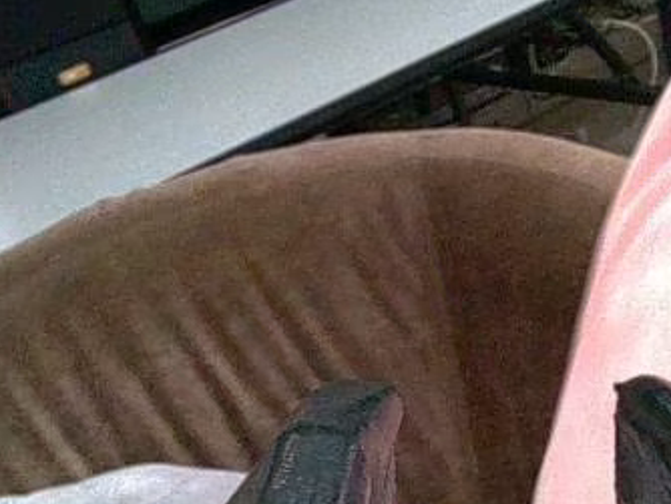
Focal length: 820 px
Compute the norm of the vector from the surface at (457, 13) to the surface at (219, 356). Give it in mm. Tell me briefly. Measured in 3D, the distance from the surface at (457, 13) to the surface at (219, 356) is 535 mm.
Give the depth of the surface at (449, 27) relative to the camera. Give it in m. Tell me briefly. The surface at (449, 27) is at a depth of 0.921 m.
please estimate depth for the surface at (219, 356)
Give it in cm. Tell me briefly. Along the camera's viewing axis, the surface at (219, 356) is 64.0 cm out.
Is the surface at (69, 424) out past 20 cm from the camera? yes
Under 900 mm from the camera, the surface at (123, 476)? yes
